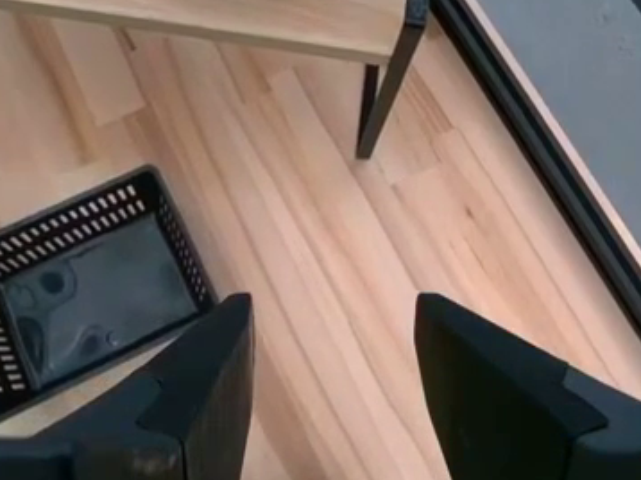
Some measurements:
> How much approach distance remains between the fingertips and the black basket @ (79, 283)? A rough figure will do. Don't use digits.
twenty-eight centimetres
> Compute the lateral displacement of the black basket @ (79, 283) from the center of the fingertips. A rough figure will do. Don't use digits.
left sixteen centimetres
